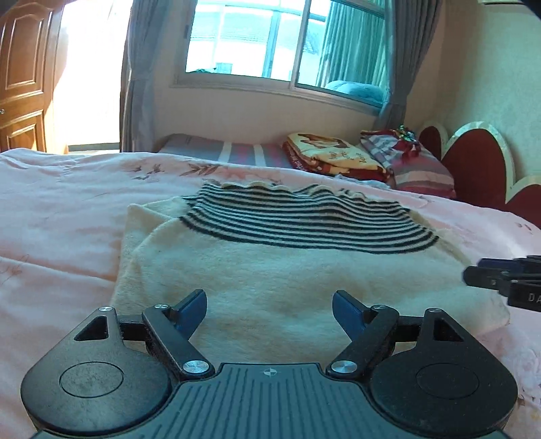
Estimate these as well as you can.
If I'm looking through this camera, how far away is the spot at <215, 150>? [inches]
57.4 in.

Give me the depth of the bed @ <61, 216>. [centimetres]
23.0 cm.

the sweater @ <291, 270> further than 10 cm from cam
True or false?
True.

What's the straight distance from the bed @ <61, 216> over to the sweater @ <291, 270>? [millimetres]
278 mm.

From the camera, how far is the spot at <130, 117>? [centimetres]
139.8 cm.

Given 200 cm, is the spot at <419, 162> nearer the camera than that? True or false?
True.

